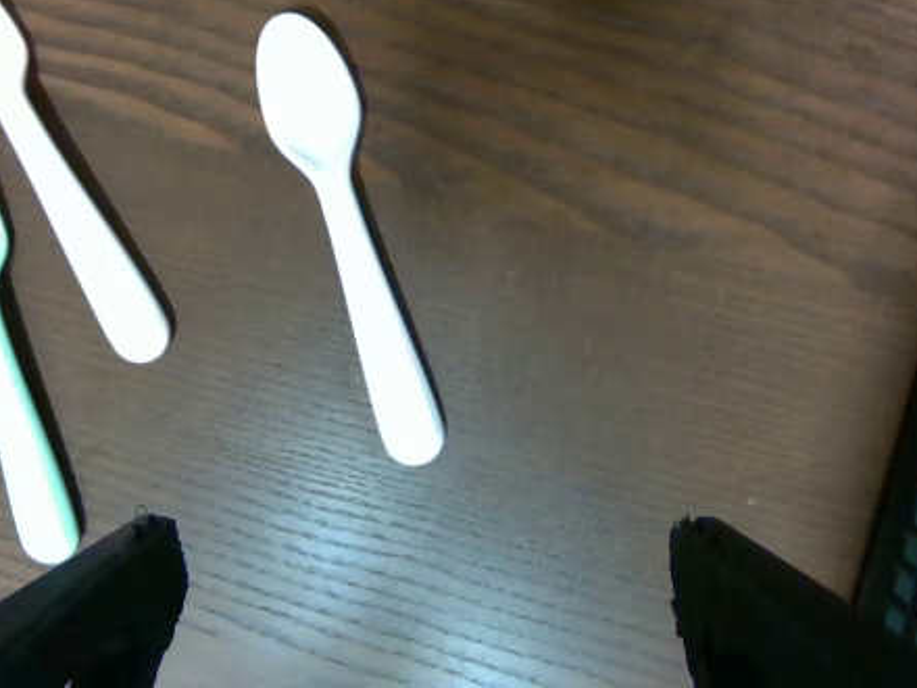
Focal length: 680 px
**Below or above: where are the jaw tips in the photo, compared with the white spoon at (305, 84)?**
below

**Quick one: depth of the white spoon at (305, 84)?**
roughly 23.0 centimetres

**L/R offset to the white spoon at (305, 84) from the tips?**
3.8 centimetres to the left

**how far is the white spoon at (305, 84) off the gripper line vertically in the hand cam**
4.1 centimetres up

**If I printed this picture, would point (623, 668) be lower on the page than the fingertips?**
yes

